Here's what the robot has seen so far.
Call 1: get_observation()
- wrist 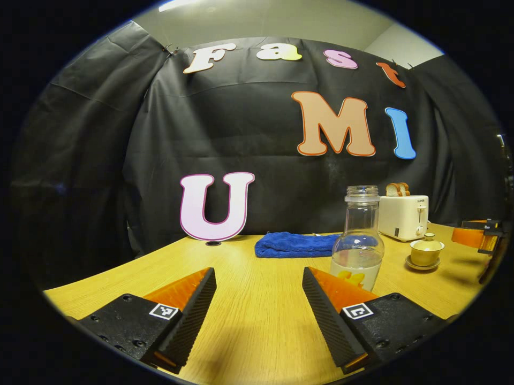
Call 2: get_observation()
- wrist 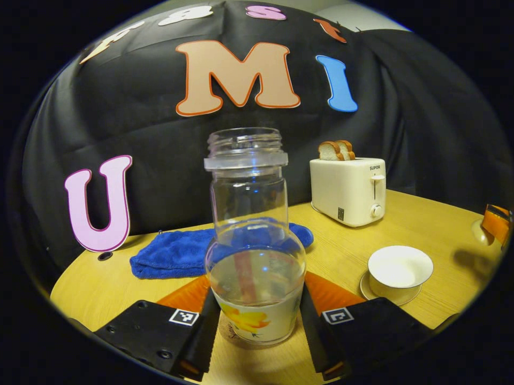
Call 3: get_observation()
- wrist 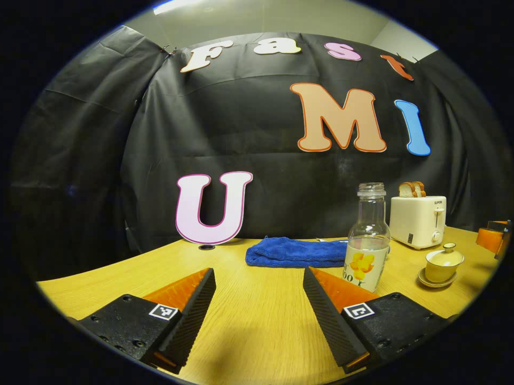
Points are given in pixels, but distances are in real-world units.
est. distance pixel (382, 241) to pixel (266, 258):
27.7 centimeters.
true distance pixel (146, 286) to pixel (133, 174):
59.8 centimeters.
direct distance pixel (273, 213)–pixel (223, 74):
74.7 centimeters.
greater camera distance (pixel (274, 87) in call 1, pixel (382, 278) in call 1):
Pixel (274, 87) in call 1.
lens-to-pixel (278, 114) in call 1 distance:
64.0 centimeters.
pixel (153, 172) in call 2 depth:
42.3 centimeters.
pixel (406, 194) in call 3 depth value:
41.2 centimeters.
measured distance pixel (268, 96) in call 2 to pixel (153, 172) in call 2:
42.6 centimeters.
